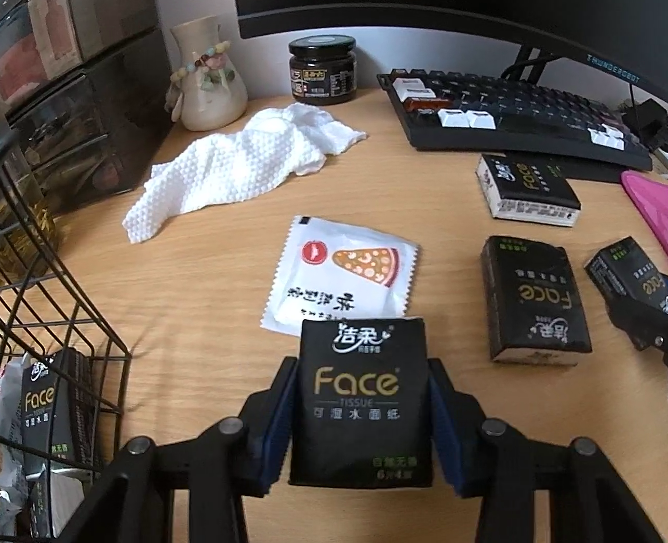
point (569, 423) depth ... 0.10 m
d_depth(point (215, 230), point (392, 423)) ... 0.09 m
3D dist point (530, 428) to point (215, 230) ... 0.19 m
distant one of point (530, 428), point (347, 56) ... point (347, 56)
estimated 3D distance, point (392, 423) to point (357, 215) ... 0.12 m
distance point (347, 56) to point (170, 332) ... 0.27 m
